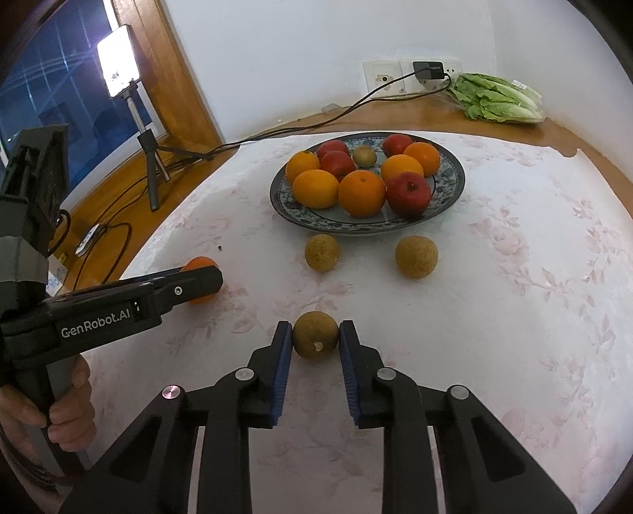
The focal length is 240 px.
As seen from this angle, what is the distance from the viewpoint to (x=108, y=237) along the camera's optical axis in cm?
37.0

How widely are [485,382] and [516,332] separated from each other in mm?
36

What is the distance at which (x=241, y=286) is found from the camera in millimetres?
170

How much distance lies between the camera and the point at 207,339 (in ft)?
0.484

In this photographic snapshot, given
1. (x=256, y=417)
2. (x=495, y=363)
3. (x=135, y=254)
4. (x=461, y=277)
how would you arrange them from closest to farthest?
(x=256, y=417), (x=495, y=363), (x=461, y=277), (x=135, y=254)

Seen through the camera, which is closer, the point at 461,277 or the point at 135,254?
the point at 461,277

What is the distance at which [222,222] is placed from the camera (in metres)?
0.234

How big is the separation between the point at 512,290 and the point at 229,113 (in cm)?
52.5

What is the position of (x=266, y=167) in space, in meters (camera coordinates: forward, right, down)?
(0.292, -0.065, -0.126)

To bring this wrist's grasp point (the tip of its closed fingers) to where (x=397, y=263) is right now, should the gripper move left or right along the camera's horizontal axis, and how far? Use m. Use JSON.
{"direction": "right", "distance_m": 0.046}

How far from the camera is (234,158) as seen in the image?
35.2cm

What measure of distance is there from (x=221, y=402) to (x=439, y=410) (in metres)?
0.070

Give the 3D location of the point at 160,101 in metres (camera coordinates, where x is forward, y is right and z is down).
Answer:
(0.322, -0.306, -0.322)

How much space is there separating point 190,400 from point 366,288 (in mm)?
113

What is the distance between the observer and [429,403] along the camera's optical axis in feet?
0.214

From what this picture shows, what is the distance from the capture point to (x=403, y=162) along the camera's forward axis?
6.58 inches

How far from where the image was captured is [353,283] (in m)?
0.150

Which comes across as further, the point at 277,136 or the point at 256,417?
the point at 277,136

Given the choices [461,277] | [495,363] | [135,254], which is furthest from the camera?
[135,254]

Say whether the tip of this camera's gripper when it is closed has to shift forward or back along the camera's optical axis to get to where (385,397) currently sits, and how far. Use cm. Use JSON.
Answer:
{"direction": "back", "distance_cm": 5.9}

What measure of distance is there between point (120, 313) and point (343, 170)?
0.191m

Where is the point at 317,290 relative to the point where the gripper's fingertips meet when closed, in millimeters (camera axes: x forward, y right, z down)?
(24, -1, -21)

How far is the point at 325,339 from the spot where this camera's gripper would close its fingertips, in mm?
18

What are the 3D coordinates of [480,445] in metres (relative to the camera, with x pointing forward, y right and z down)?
(0.045, 0.049, 0.053)

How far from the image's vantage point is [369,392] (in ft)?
0.239

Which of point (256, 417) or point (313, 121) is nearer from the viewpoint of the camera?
point (256, 417)

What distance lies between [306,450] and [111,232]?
1.773 ft
